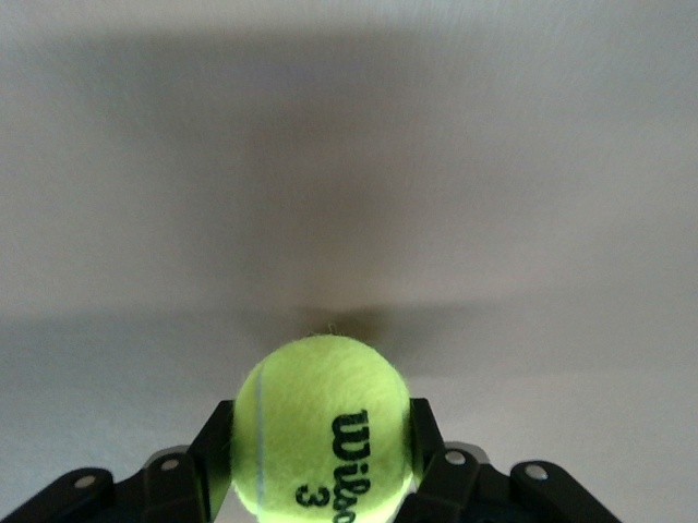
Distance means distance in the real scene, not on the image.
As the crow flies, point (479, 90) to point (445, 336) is 10 cm.
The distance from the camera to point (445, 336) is 18 cm.
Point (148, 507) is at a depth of 9 cm.
